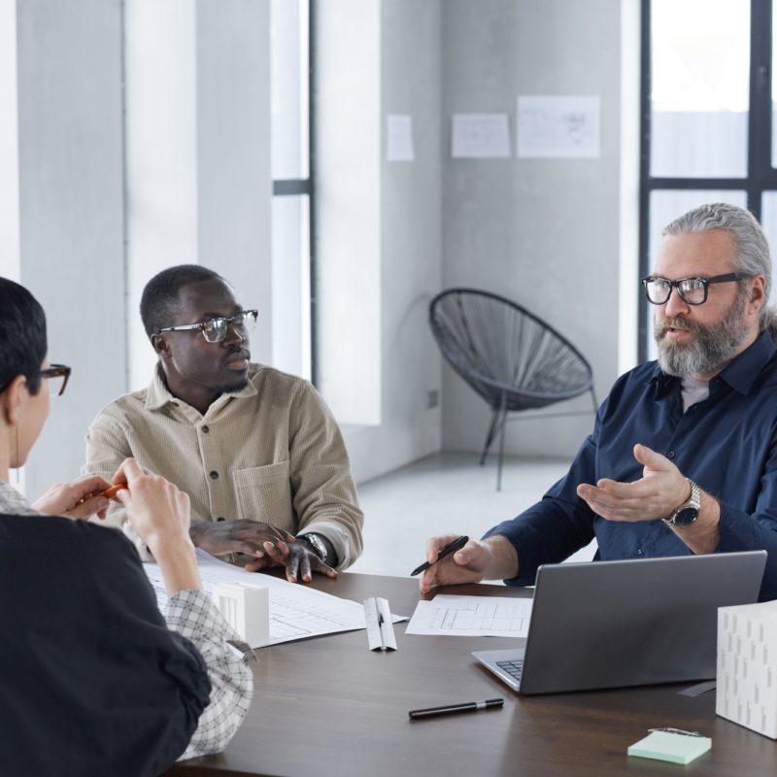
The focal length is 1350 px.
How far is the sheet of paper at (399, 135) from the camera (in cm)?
685.5
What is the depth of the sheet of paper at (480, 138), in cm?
736.3
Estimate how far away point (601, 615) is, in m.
1.804
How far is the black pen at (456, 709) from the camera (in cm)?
175.5
